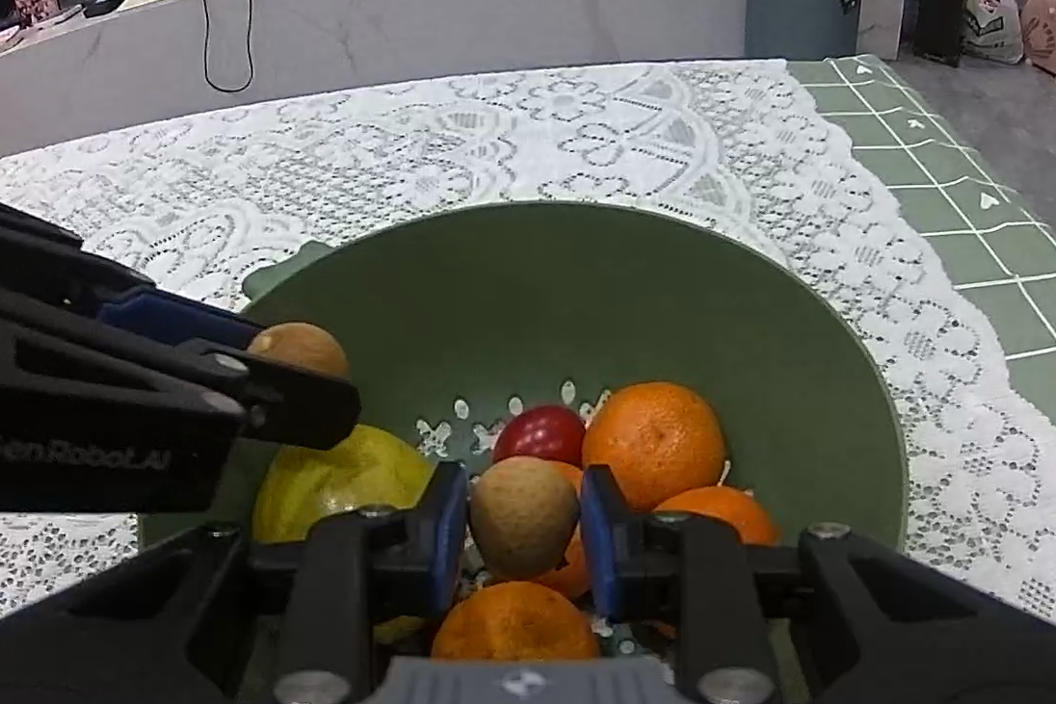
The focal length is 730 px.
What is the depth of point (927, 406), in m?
0.262
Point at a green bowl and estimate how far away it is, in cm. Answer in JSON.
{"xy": [464, 316], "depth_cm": 26.0}
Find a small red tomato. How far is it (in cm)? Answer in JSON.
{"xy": [549, 433], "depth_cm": 23.9}
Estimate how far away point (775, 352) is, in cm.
21.4
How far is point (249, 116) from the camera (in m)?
0.538
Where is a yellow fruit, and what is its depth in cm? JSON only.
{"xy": [523, 511], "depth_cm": 13.8}
